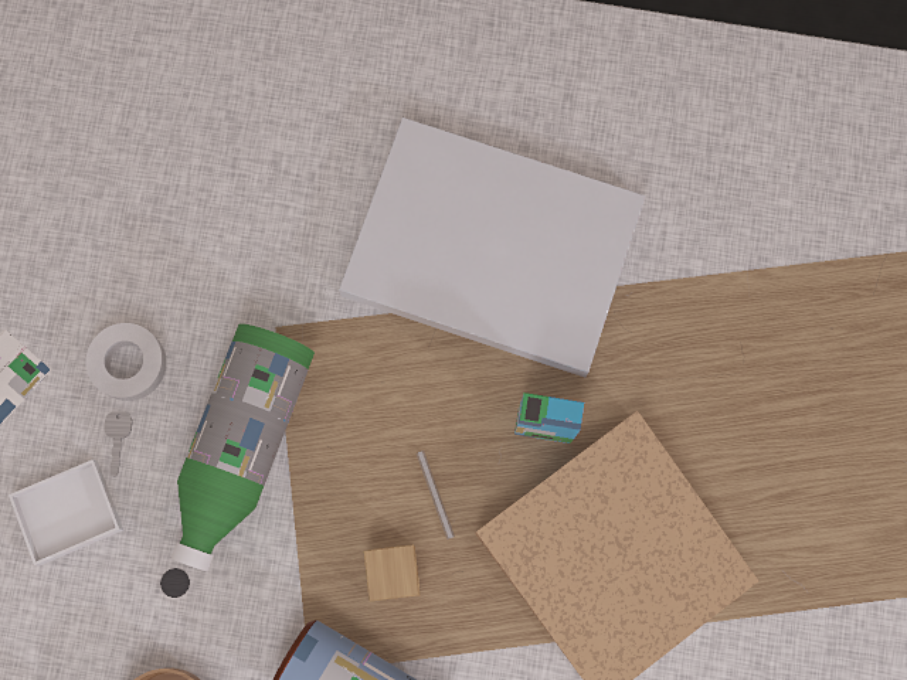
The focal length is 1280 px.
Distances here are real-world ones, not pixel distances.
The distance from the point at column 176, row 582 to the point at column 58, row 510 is 11.3 cm.
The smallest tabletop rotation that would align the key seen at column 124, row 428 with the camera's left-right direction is 88 deg.
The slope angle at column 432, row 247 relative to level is 0 deg.
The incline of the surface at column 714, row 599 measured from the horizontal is 12 deg.
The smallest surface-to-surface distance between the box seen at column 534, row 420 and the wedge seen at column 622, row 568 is 1.2 cm.
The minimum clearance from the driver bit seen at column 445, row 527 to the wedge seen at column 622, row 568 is 1.7 cm.
